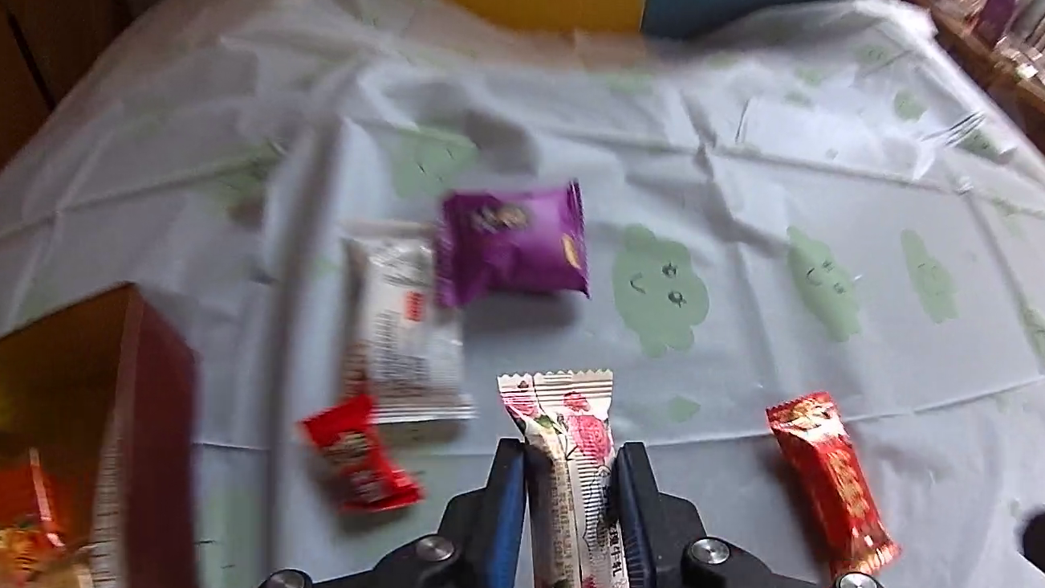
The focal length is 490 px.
Q: Adding atmospheric haze in post, where far objects fade toward gray, which of the white rose-print candy bar at pixel column 579, row 528 or the white packet at pixel column 404, row 333 would keep more of its original color?
A: the white rose-print candy bar
Q: Right or left: which direction should I push the long red bar at pixel column 833, row 483 to widen its gap from the photo's centre line?
A: right
Q: If every pixel's y is replaced by the image height minus y, which side of the small red candy at pixel column 355, row 467 does the white rose-print candy bar at pixel column 579, row 528 land on, right or left?
A: right
Q: Assuming identical actual sizes, which would cover fewer pixels: the purple packet at pixel column 512, row 246 or the white rose-print candy bar at pixel column 579, row 528?
A: the purple packet
Q: Cutting away the image from the top down, is the white rose-print candy bar at pixel column 579, row 528 gone before the purple packet at pixel column 512, row 246?
A: no
Q: On which side should I place a label so it sits over the small red candy at pixel column 355, row 467, left or right?
A: left
